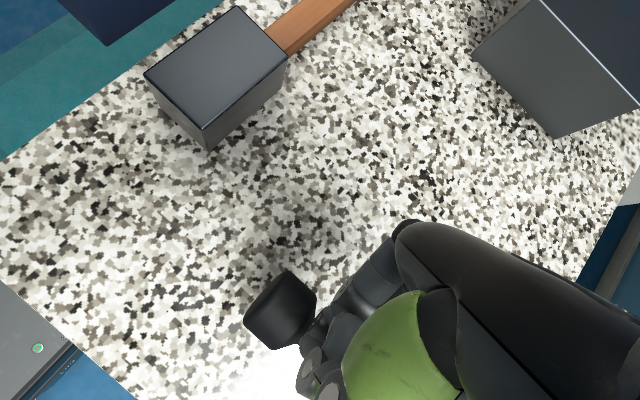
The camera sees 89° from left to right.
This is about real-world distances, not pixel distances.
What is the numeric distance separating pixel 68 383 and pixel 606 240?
2.074m

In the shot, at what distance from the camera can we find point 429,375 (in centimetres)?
7.7

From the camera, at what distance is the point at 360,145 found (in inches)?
10.77

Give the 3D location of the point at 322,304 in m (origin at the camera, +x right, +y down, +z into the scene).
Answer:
(0.002, 0.078, 0.244)

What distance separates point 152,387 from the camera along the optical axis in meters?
0.209

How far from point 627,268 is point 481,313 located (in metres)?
1.827

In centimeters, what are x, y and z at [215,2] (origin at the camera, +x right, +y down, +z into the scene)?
(-37.7, -71.2, 117.9)

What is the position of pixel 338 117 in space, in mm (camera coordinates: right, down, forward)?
(15, -69, 273)

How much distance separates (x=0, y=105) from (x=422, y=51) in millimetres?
1235

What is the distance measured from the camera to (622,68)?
0.255 m

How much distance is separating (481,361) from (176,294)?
0.206 meters

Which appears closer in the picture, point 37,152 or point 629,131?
point 37,152

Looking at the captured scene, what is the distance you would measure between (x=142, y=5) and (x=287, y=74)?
11.2 centimetres

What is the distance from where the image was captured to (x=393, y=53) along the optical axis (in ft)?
0.975

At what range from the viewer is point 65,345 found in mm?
722

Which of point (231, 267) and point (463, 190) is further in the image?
point (463, 190)

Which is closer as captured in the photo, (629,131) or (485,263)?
(485,263)

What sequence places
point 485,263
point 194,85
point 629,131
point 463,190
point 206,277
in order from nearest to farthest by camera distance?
point 485,263
point 194,85
point 206,277
point 463,190
point 629,131

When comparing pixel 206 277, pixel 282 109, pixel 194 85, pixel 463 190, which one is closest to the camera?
pixel 194 85

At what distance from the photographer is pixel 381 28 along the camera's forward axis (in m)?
0.299

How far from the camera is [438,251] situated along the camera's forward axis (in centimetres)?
10.0

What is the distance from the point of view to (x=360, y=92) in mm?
282

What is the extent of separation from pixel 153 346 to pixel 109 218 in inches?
3.53
